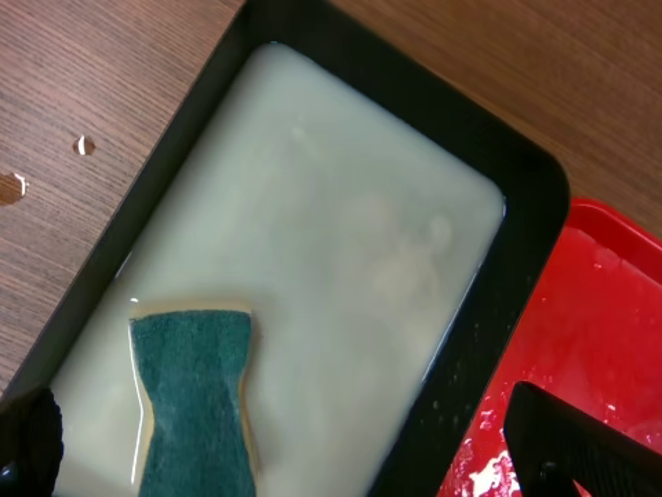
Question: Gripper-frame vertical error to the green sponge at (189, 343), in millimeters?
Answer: Down by 50 mm

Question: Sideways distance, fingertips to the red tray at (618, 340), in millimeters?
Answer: Right by 205 mm

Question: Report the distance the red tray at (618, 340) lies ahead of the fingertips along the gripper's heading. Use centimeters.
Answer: 14.8 cm

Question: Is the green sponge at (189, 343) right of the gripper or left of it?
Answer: Left

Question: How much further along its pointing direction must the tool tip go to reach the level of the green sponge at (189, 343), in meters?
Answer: 0.087 m

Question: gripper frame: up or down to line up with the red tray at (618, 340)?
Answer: Down

